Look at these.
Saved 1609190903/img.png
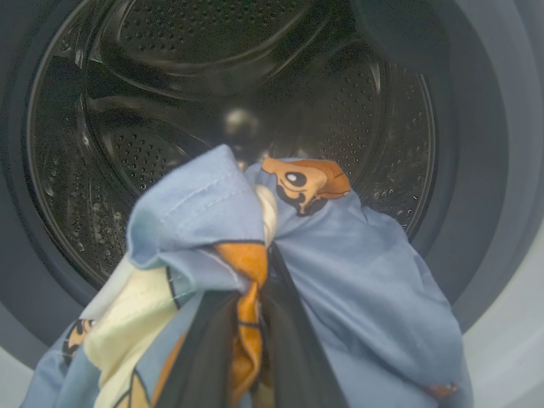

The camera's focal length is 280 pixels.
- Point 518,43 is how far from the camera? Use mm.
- Approximately 94 millimetres
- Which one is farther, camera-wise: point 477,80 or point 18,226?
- Point 18,226
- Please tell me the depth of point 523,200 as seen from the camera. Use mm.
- Approximately 134 millimetres
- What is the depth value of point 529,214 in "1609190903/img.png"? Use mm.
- Approximately 139 millimetres
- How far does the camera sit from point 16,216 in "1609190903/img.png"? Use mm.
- Approximately 172 millimetres
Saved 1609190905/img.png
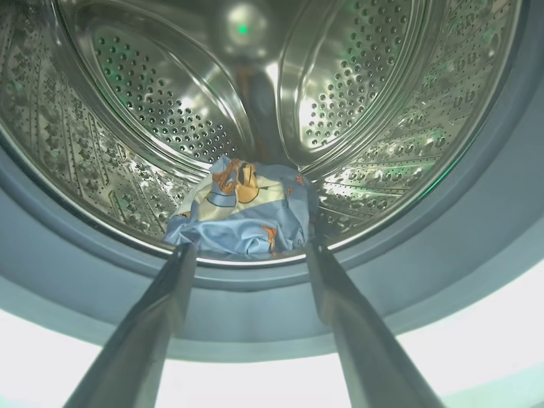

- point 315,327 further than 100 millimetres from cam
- Yes
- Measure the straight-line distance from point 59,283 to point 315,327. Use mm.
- Approximately 163 millimetres
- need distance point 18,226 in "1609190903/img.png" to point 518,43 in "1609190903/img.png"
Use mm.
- Approximately 276 millimetres
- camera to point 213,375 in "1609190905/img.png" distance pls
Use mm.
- Approximately 192 millimetres
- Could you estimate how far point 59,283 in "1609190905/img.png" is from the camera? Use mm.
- Approximately 158 millimetres
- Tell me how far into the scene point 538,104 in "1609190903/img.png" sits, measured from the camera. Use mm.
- Approximately 108 millimetres
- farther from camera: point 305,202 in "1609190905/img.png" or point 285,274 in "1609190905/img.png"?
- Point 305,202 in "1609190905/img.png"
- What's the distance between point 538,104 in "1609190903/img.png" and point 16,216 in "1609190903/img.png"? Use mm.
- Approximately 284 millimetres
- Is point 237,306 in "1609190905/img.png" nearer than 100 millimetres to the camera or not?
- No
